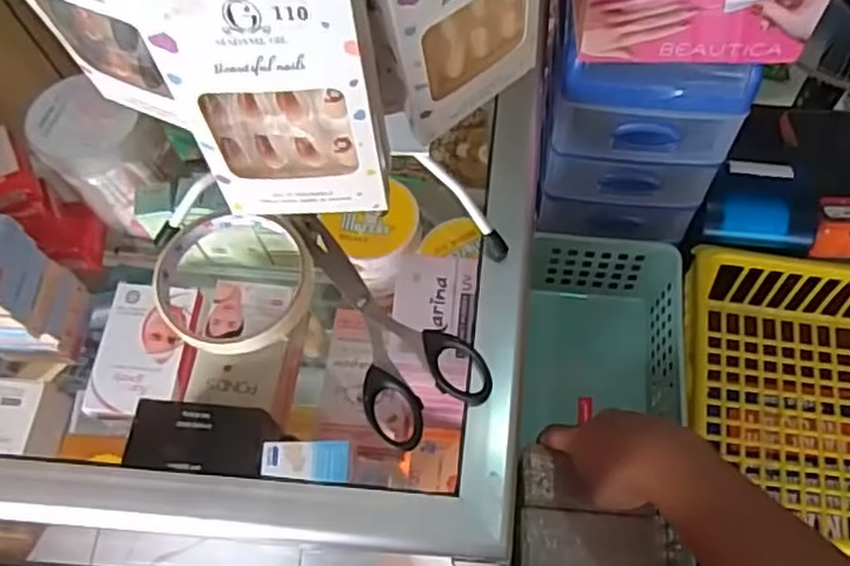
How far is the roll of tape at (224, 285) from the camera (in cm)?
39.4
